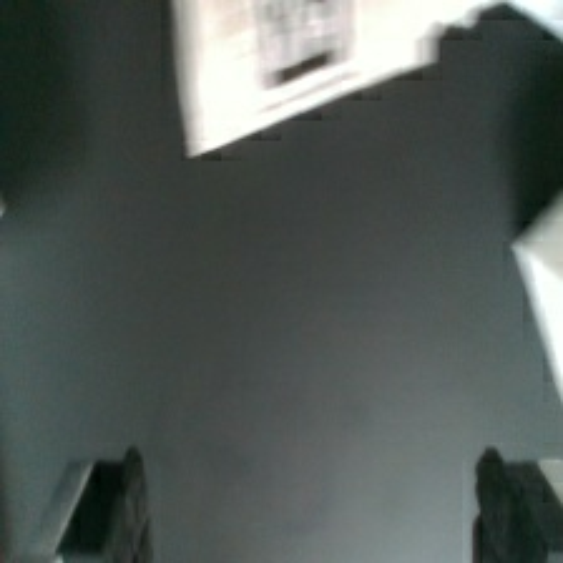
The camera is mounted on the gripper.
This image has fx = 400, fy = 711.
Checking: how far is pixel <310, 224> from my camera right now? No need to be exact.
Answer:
About 150 mm.
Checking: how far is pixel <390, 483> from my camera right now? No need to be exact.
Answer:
About 165 mm.
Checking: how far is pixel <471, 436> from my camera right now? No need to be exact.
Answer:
About 161 mm.
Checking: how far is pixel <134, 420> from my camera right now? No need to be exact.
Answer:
About 164 mm.
